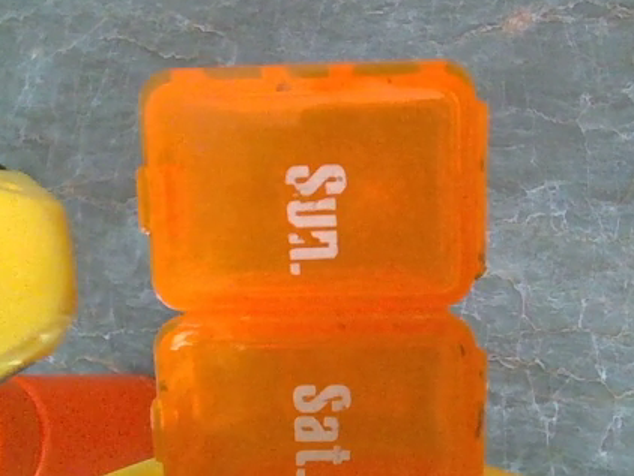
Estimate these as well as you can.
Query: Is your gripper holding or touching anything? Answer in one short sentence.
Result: I can't tell for sure, as no clear grip on anything is visible in this view.
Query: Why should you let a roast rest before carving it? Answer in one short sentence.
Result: Resting helps the meat keep its juices when it is cut.
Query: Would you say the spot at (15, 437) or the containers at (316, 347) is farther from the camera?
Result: the spot at (15, 437)
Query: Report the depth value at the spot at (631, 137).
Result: 9.9 inches
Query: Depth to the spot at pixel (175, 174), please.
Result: 2.7 inches
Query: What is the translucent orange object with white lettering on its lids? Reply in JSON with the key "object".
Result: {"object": "weekly pill organizer"}
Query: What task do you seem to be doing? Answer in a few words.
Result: Handling a pill organizer
